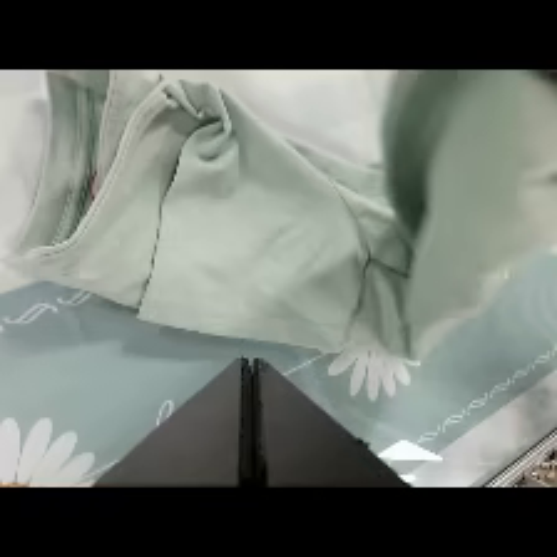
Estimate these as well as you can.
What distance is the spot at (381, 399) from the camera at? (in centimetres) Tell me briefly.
Estimated at 51.2 cm.
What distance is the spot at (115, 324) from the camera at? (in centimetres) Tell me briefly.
Estimated at 40.7 cm.
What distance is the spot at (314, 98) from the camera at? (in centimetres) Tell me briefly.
Estimated at 49.8 cm.
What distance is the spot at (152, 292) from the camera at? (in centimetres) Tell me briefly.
Estimated at 42.1 cm.
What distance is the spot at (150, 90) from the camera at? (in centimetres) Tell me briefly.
Estimated at 42.9 cm.
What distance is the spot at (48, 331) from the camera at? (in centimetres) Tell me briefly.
Estimated at 38.5 cm.
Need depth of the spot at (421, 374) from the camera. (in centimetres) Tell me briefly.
53.7 cm or so.
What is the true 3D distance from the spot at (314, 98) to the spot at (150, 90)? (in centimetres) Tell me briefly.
Close to 14.3 cm.
